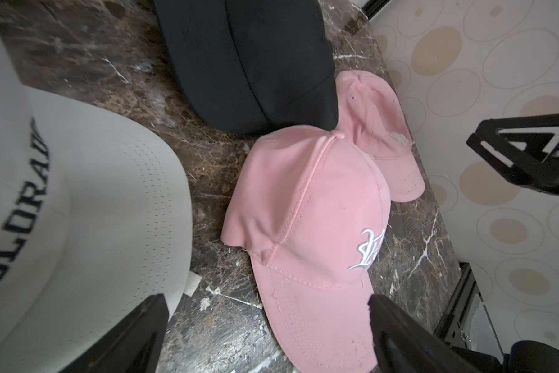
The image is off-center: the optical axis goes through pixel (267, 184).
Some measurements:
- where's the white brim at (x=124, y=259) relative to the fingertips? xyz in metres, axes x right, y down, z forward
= (-0.095, -0.004, 0.044)
